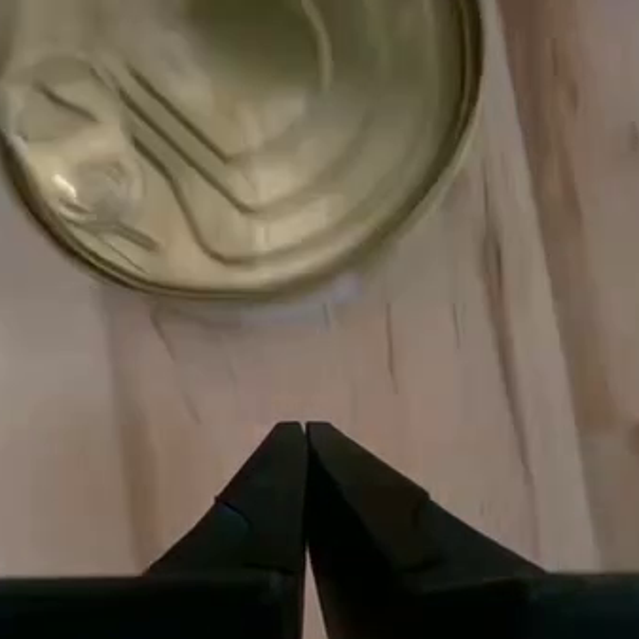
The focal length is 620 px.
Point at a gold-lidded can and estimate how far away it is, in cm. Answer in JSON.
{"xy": [234, 133], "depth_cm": 13.3}
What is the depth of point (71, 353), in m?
0.135
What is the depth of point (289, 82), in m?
0.132
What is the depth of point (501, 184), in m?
0.126
